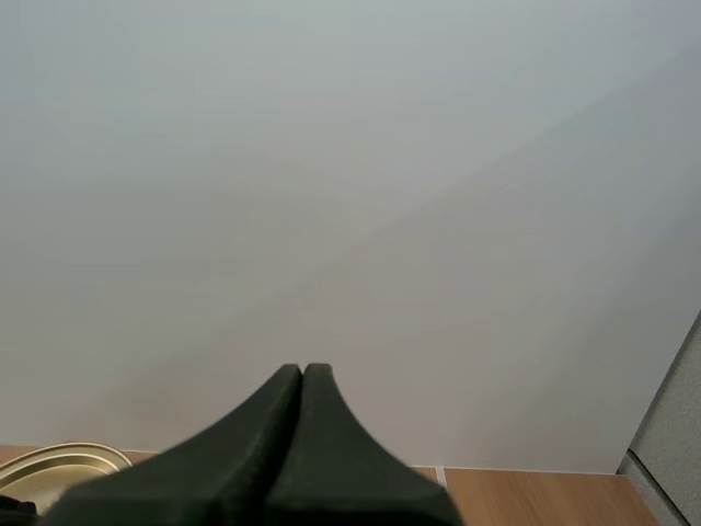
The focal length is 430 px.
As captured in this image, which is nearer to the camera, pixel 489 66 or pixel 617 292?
pixel 489 66

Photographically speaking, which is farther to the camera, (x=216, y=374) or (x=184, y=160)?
(x=216, y=374)

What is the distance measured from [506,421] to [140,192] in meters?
0.517

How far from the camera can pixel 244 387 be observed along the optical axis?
0.532 metres

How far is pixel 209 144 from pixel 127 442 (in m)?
0.435

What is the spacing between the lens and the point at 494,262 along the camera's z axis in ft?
1.487

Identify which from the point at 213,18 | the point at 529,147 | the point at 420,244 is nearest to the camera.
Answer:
the point at 213,18

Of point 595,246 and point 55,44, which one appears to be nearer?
point 55,44

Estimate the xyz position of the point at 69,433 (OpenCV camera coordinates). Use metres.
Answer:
(-0.384, 0.225, 0.569)

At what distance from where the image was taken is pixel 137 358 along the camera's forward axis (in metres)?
0.513

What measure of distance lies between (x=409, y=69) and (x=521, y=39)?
0.098m

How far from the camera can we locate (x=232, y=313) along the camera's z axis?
1.583ft

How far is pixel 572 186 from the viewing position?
41.6cm

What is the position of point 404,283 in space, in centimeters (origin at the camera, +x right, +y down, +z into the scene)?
(5.6, 1.7, 46.4)

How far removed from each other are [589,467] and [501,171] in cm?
46.4

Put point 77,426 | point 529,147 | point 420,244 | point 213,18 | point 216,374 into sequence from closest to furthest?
point 213,18 < point 529,147 < point 420,244 < point 216,374 < point 77,426

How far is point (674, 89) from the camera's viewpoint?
1.237ft

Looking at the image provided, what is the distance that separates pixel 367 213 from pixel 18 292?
0.400 m

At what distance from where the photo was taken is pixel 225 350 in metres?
0.506

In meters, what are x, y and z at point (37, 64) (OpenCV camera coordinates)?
(-0.275, -0.177, 0.366)

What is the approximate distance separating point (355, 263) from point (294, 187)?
0.335 feet

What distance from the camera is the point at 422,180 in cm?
41.3

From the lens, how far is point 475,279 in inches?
18.19
